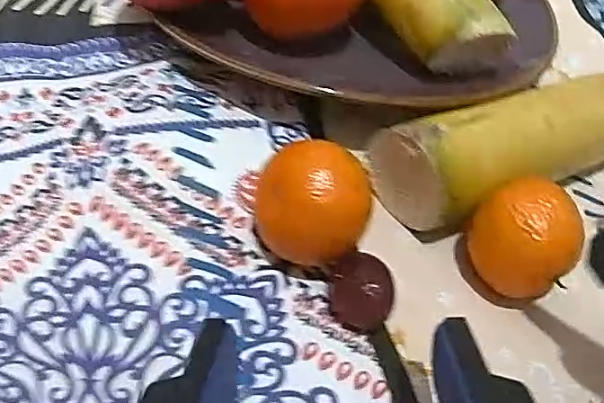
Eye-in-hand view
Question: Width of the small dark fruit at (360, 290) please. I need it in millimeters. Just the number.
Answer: 18

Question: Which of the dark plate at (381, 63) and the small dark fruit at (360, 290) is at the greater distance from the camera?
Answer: dark plate

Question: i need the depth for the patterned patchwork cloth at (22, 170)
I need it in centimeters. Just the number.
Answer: 15.8

